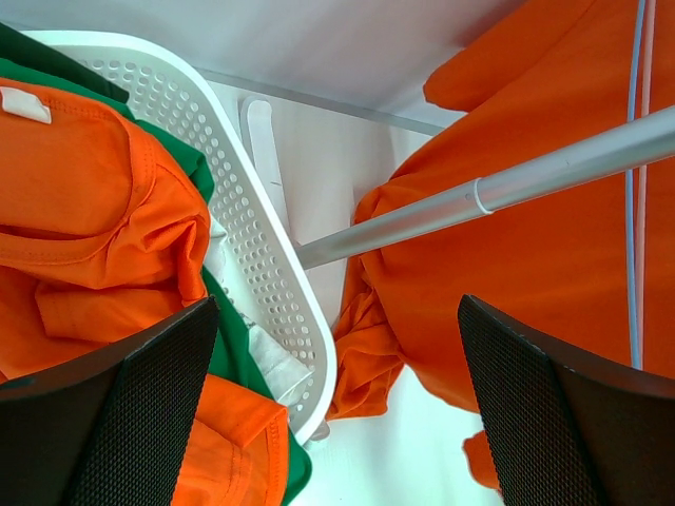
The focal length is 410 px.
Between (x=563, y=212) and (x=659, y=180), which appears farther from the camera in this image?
(x=563, y=212)

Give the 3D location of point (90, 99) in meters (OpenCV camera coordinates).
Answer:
(-0.147, -0.092, 0.240)

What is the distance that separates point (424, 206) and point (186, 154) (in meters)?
0.179

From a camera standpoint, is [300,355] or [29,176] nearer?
[29,176]

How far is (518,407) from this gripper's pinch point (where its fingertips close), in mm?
70

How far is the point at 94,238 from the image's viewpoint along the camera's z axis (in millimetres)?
245

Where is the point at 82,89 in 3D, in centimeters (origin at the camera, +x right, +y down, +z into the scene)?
(-16.9, -11.0, 26.7)

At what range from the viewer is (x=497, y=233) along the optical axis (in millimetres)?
356

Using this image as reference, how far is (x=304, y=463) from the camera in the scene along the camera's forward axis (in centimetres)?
32.1

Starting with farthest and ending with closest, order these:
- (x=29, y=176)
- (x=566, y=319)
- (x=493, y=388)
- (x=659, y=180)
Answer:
(x=566, y=319), (x=659, y=180), (x=29, y=176), (x=493, y=388)

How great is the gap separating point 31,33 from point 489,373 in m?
0.355

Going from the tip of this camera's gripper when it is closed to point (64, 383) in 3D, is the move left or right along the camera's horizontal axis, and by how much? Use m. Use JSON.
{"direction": "left", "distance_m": 0.048}

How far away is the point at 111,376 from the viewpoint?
8.2 cm

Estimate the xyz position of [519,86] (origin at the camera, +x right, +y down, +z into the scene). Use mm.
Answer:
(154, -147, 354)

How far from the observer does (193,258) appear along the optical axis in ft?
0.927

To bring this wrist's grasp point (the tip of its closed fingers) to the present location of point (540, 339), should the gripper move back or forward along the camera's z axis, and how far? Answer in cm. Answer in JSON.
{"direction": "back", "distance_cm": 4.9}

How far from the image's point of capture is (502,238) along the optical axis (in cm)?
35.2

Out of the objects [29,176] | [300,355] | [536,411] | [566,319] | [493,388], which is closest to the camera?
[536,411]

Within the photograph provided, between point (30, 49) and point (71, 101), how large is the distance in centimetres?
6.1

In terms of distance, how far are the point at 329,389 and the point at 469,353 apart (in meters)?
0.236

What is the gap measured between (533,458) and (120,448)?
0.296 feet

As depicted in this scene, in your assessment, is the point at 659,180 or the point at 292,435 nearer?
the point at 659,180

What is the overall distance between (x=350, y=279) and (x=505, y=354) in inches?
15.05

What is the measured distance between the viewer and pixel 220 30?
0.401m

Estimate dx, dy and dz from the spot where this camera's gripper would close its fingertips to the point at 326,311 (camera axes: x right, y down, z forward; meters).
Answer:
(-0.015, 0.045, 0.320)

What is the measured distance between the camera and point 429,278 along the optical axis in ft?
1.290

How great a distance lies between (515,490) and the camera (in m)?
0.103
